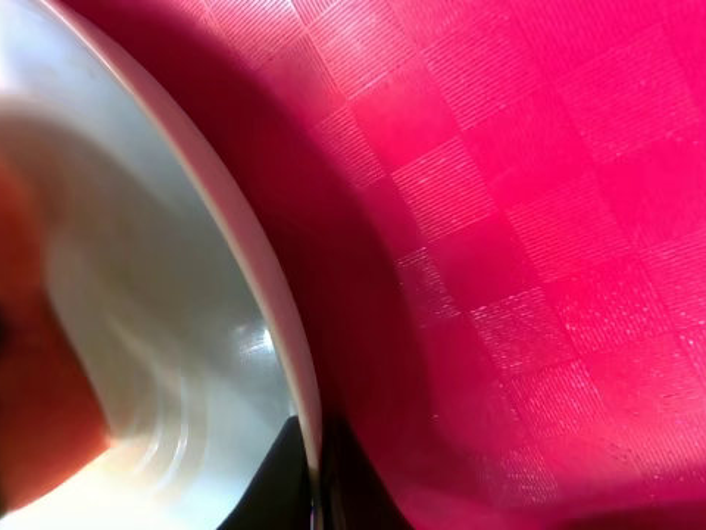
Q1. Depth comparison between the spot at pixel 214,100 and the pale plate located at 146,337: which is farther?
a) the spot at pixel 214,100
b) the pale plate located at 146,337
A1. b)

Q2. checking depth order, the spot at pixel 434,371 or the spot at pixel 130,464 nearer the camera?
a) the spot at pixel 434,371
b) the spot at pixel 130,464
A2. a)

Q3. Estimate the distance that separates the spot at pixel 324,41 and the pale plate located at 146,337.
a) 0.070m
b) 0.039m
A3. a)

Q4. Between the spot at pixel 299,362 and the spot at pixel 434,371, how far is it?
a) 0.023m
b) 0.011m
A4. a)

Q5. Length of the straight line joining the spot at pixel 130,464 and the spot at pixel 356,324?
a) 0.039m
b) 0.019m
c) 0.155m
d) 0.077m
A5. d)

Q6. Depth to the spot at pixel 324,41, please.
a) 0.034m
b) 0.016m
c) 0.071m
d) 0.008m
A6. c)

